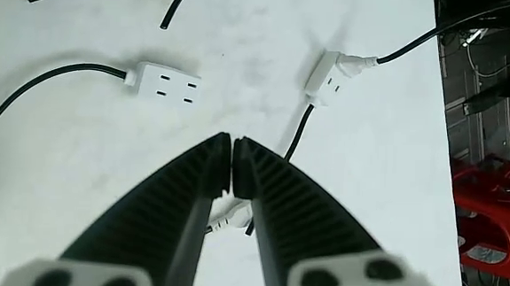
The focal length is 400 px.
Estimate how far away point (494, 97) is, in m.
1.587
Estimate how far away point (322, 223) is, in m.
0.093
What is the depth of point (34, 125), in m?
0.265
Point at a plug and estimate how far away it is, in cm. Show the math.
Pixel: (335, 67)
Endpoints: (323, 56), (344, 82)
Span in the image = √((344 − 323)² + (82 − 56)²) = 33 px
True span ≈ 3.0 cm
Distance from the camera = focal length × true span / span in the image = 400 × 3.0 / 33 = 36.4 cm
